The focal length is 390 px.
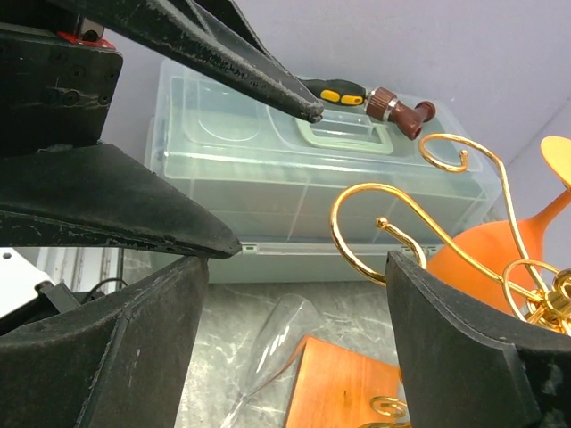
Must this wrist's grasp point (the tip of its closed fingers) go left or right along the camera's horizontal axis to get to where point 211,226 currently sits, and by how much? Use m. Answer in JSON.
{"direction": "left", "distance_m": 0.031}

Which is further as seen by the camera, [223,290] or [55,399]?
[223,290]

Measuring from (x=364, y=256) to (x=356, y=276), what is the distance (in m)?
0.082

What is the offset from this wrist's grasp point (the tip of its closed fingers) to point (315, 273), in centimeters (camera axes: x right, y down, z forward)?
(3.6, 6.0, 35.7)

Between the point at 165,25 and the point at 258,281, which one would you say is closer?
the point at 165,25

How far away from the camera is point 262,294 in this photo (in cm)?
51.9

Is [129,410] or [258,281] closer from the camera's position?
[129,410]

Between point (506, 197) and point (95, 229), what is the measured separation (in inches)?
8.87

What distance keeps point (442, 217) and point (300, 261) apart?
0.185 m

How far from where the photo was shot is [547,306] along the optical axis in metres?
0.183

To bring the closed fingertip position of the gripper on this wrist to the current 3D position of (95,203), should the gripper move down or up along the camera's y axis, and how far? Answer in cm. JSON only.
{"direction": "up", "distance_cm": 2.1}

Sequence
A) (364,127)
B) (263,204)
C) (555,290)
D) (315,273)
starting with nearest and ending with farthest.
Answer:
(555,290) → (263,204) → (364,127) → (315,273)

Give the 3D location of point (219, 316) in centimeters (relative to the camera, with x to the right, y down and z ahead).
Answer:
(-8.2, 12.6, 48.5)

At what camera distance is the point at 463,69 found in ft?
1.851

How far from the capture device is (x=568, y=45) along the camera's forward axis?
1.853ft

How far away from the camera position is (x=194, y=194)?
37.5 cm

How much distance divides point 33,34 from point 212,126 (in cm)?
26.4

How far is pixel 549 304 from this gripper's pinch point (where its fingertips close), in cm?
13.3

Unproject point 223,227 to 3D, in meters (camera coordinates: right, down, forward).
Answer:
(-0.023, 0.005, 0.150)

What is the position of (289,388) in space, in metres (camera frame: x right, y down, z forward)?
(0.005, 0.201, 0.446)

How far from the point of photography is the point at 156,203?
0.143m

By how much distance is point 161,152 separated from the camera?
13.94 inches

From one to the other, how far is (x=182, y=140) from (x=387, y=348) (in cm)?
36.9

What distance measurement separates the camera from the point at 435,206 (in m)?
0.451

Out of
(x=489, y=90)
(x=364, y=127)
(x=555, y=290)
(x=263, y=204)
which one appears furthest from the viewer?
(x=489, y=90)

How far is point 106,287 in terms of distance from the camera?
47.3 centimetres

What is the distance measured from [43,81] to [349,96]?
0.388 m
